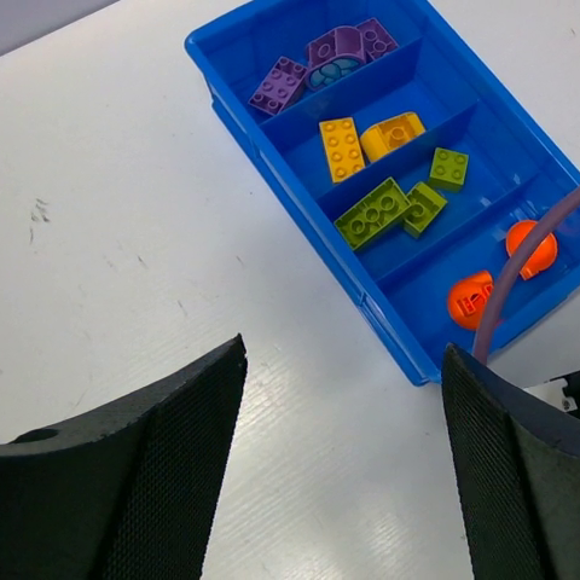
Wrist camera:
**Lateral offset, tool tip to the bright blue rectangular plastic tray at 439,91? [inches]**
My estimate is 3.1 inches right.

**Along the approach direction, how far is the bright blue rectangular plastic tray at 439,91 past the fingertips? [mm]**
That'd be 358 millimetres.

